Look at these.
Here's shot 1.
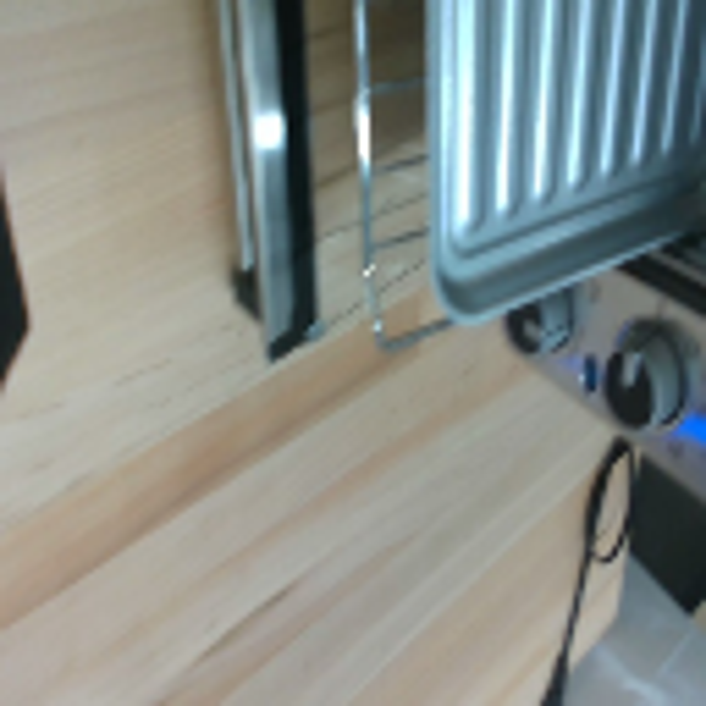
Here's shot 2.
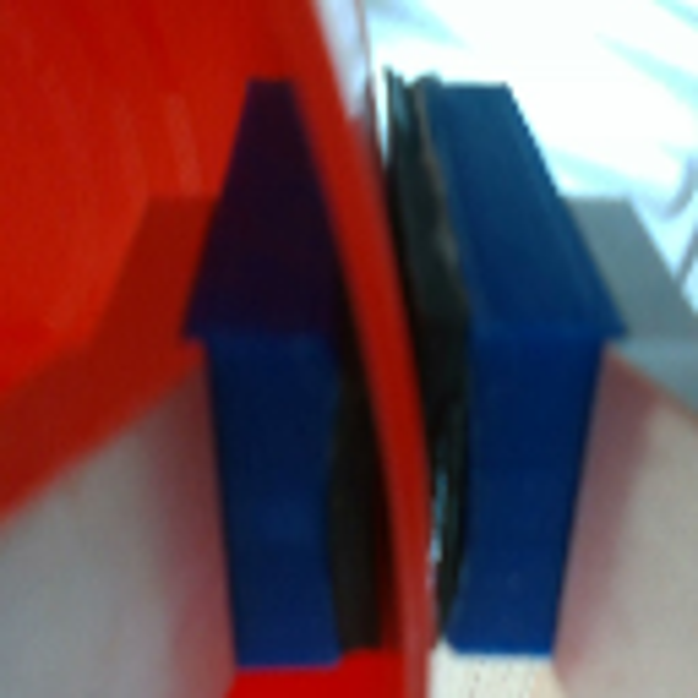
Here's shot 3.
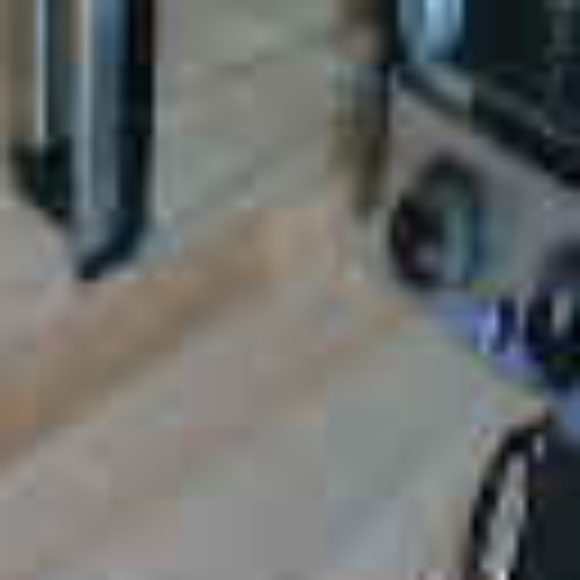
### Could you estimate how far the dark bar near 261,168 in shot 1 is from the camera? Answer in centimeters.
The camera sees the dark bar near 261,168 in shot 1 at a depth of 27.2 cm.

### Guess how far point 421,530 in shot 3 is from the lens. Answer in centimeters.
The distance between the lens and point 421,530 in shot 3 is 66.5 cm.

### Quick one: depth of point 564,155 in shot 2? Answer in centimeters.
Along the camera's viewing axis, point 564,155 in shot 2 is 24.3 cm out.

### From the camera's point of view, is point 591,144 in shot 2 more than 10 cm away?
Yes.

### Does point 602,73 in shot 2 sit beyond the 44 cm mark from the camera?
No.

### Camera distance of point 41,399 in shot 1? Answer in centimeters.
Point 41,399 in shot 1 is at a depth of 28.5 cm.

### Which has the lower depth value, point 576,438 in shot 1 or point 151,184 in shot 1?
For point 576,438 in shot 1 versus point 151,184 in shot 1, closer to the camera is point 151,184 in shot 1.

